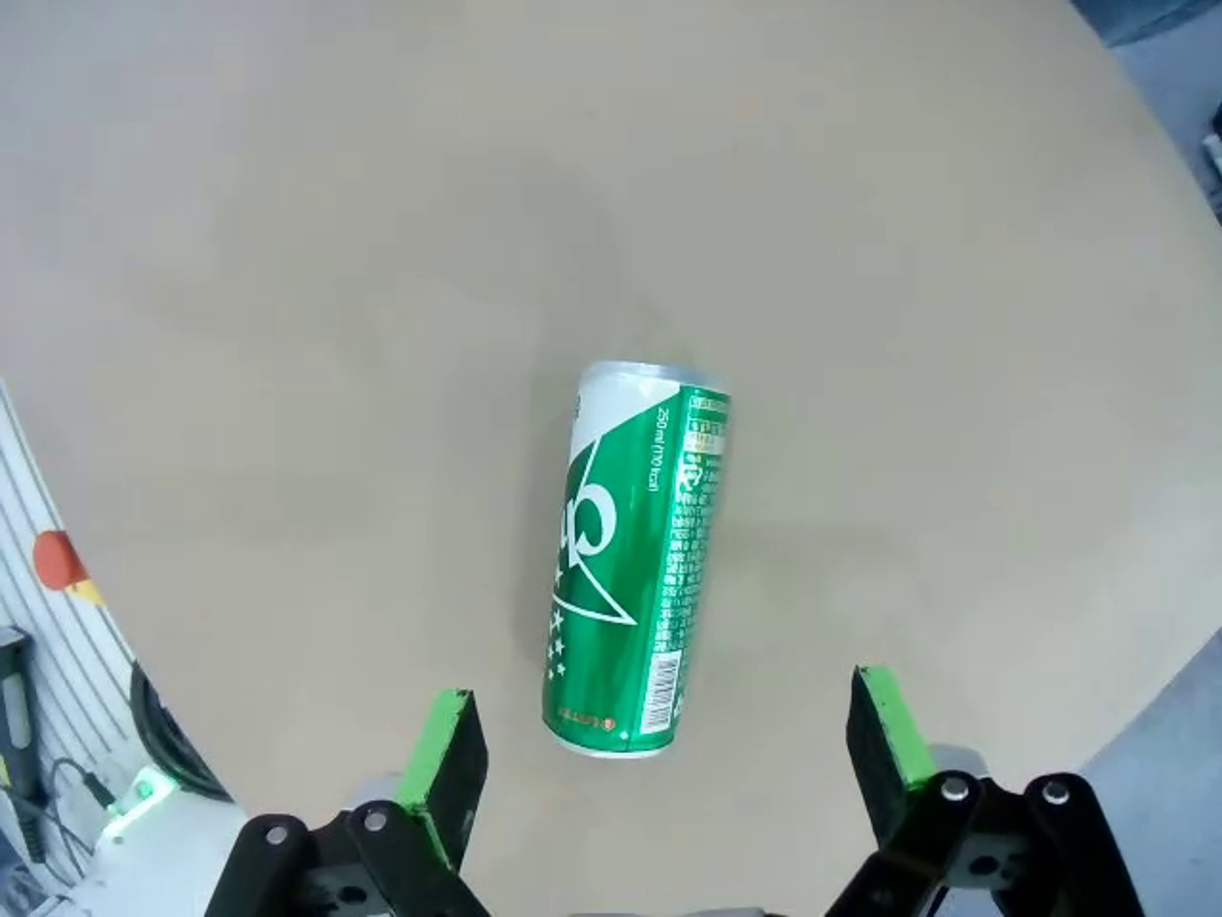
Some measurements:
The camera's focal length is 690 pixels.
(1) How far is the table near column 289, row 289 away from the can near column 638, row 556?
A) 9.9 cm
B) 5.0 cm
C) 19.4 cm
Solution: C
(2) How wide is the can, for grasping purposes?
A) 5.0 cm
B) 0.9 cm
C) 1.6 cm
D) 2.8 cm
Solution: A
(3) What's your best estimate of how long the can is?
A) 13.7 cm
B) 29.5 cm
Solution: A
